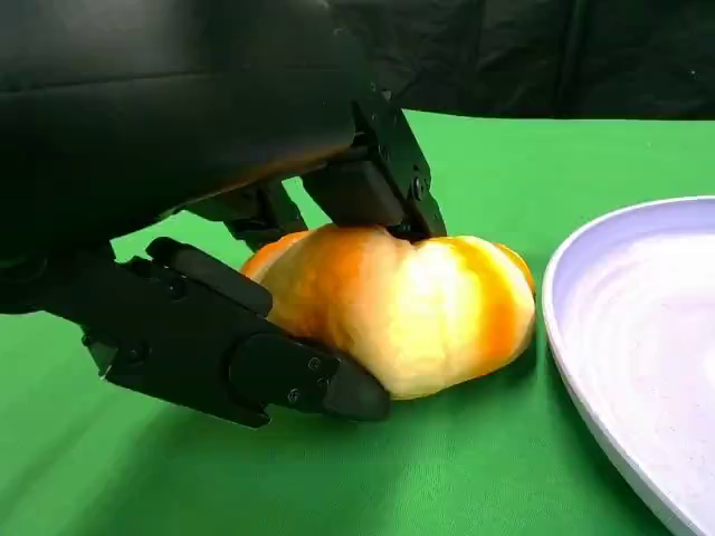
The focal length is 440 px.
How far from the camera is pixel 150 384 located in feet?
0.263

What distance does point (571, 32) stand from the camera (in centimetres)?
61.9

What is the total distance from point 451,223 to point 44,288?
0.681 ft

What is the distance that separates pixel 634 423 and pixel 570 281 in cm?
5.6

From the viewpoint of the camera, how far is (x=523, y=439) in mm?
129

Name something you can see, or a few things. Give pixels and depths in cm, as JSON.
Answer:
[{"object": "plate", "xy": [641, 335], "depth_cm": 15.8}]

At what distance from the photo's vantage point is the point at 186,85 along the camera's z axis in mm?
62

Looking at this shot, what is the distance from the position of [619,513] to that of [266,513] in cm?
9.1

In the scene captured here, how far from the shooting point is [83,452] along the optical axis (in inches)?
5.43

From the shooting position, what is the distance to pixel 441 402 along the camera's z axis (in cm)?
14.3

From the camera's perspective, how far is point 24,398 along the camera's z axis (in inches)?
6.30

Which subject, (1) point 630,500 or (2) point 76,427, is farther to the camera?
(2) point 76,427

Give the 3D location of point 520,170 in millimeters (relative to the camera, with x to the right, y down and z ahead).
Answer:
(109, -70, 307)

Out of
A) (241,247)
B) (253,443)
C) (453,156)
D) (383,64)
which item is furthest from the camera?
(383,64)

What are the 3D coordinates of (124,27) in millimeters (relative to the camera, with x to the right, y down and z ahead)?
(-31, -32, 57)

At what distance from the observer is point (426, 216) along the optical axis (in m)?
0.131

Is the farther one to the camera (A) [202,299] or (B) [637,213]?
(B) [637,213]

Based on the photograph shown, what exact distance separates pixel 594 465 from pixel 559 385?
0.095 ft
